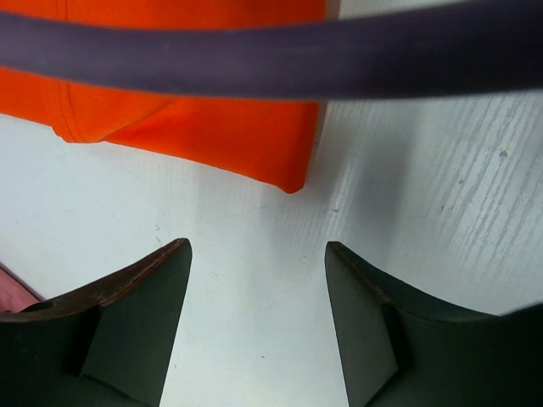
**In this picture, how far from the camera is the orange-red shirt at x=212, y=127?**
The camera is separated from the orange-red shirt at x=212, y=127 by 18.8cm.

**Pixel x=306, y=248 is how far from the camera?**
Pixel x=306, y=248 is at a depth of 20.3cm.

**Which of pixel x=228, y=391 and pixel x=154, y=181 is the camera farther from?**
Of the two, pixel x=228, y=391 and pixel x=154, y=181, the farther is pixel x=228, y=391.

**Depth reading at pixel x=513, y=247?**
Seen from the camera, pixel x=513, y=247 lies at a depth of 15.9cm.

**distance from camera to pixel x=294, y=298?**
Along the camera's viewing axis, pixel x=294, y=298 is 21.8cm out.

**Okay, pixel x=25, y=216 versus pixel x=201, y=285: which one's closer to the camera?**
Measured from the camera, the closer of pixel x=25, y=216 and pixel x=201, y=285 is pixel x=201, y=285.

